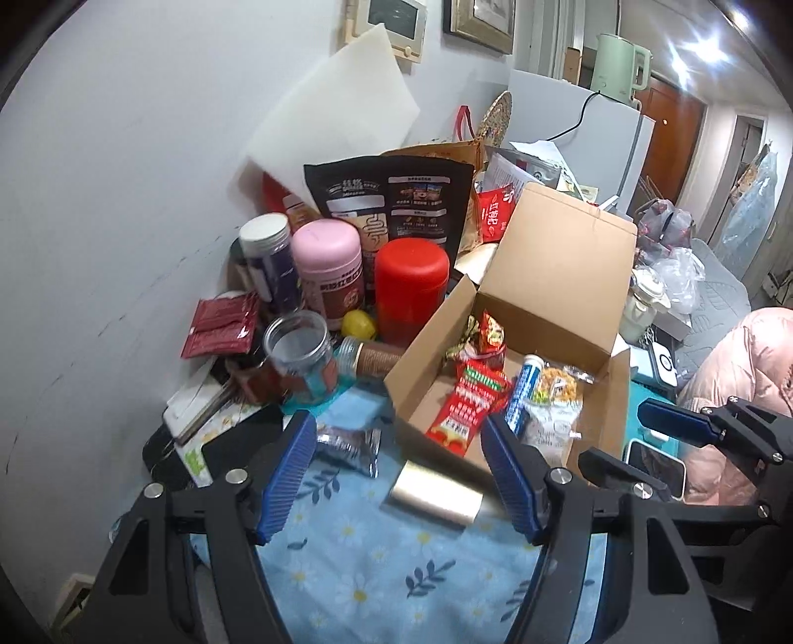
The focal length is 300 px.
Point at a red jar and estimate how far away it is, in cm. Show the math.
Location: (411, 288)
Edges: (375, 292), (445, 292)
Apparent span = 445 - 375 = 70 px
Physical span ≈ 9.3 cm
Distance from the camera = focal length · physical span / apparent span = 300 · 9.3 / 70 = 39.9 cm
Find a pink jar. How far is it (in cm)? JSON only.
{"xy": [329, 268], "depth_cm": 39.7}
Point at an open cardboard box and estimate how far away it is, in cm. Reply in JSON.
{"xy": [554, 258], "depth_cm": 41.4}
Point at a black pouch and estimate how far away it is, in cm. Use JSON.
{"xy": [396, 198], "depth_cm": 40.3}
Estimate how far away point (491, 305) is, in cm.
43.6
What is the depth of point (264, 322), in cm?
36.5
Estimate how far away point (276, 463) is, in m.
0.08
